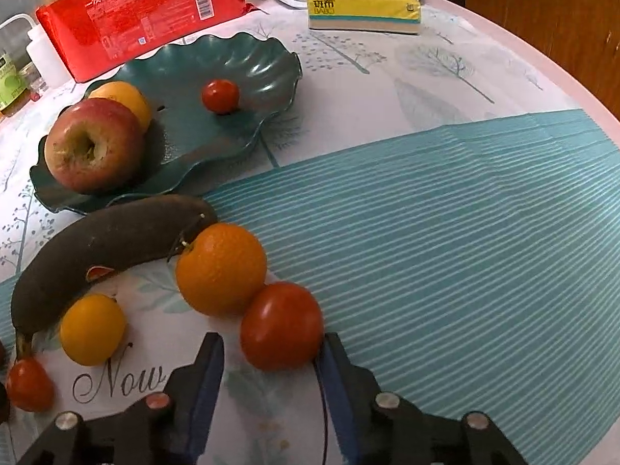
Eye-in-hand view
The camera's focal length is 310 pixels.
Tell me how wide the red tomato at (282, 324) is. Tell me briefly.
Around 3.1 cm across.

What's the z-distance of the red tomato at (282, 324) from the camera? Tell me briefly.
I'd estimate 11.0 cm.

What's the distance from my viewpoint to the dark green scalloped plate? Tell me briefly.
About 20.6 cm from the camera.

